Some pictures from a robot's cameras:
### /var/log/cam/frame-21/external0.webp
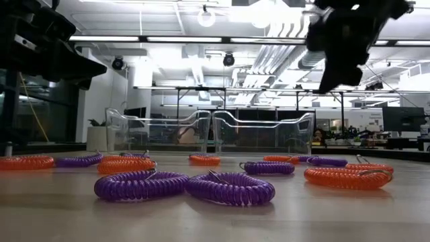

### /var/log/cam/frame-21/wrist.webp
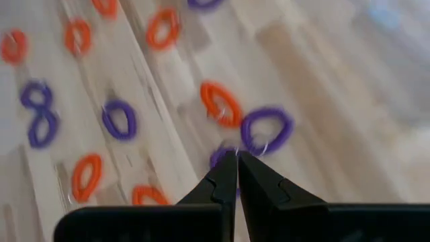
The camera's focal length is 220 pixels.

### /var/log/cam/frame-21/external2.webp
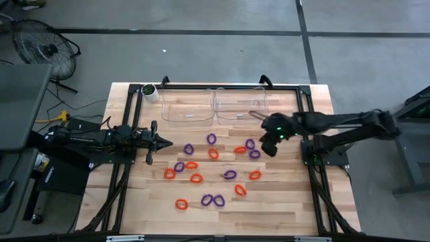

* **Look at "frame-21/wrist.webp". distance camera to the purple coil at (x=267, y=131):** 230 millimetres
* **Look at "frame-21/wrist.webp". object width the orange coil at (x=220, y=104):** 35 millimetres
